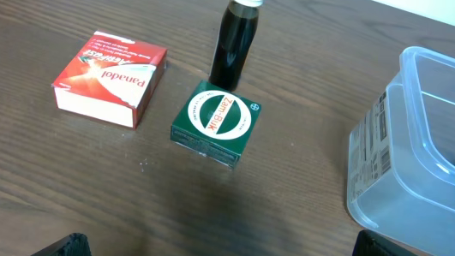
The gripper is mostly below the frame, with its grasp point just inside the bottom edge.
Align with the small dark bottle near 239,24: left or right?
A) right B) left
A)
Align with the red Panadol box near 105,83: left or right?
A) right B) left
B)
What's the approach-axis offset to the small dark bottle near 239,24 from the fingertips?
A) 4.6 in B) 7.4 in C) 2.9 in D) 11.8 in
B)
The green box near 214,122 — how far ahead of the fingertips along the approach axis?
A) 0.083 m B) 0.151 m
B)
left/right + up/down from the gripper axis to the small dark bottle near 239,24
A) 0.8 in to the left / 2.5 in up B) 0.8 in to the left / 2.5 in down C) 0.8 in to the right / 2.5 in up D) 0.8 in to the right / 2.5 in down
C)
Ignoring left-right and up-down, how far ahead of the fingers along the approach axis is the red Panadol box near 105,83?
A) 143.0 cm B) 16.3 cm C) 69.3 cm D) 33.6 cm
B)
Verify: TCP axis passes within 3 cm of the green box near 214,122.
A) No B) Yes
B)
